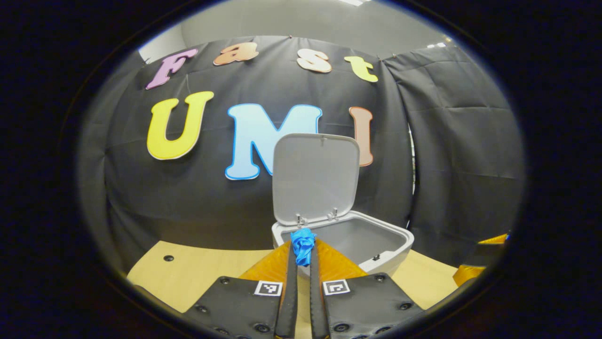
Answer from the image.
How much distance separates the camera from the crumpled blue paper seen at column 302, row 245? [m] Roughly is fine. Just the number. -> 0.11
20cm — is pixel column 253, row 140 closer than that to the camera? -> Nope.
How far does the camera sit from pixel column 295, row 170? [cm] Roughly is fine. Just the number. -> 31
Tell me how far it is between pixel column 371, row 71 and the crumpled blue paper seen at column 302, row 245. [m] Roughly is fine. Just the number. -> 1.21
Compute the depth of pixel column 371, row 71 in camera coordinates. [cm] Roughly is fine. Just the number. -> 74
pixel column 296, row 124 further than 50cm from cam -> Yep.
